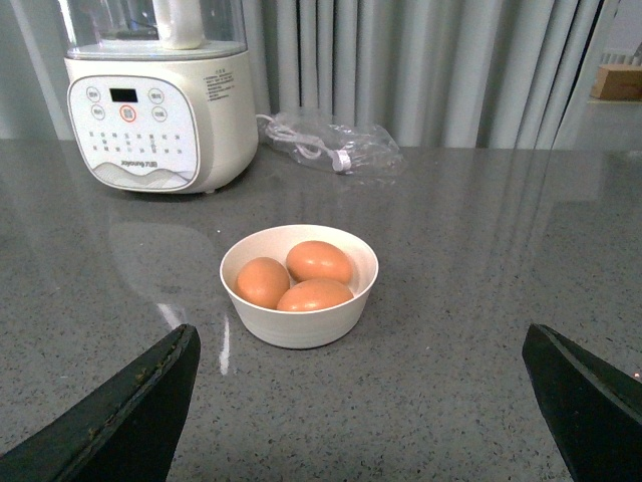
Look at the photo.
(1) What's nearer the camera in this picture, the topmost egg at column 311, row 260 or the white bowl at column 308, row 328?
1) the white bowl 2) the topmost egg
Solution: 1) the white bowl
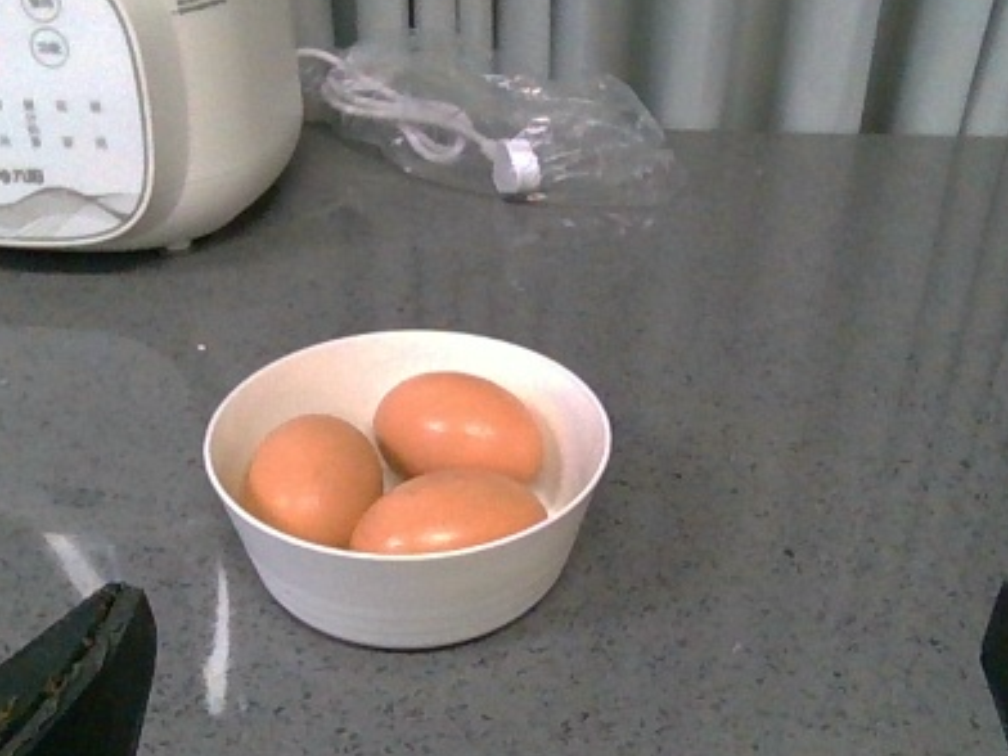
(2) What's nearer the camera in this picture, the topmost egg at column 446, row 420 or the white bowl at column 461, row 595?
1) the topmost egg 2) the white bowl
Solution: 2) the white bowl
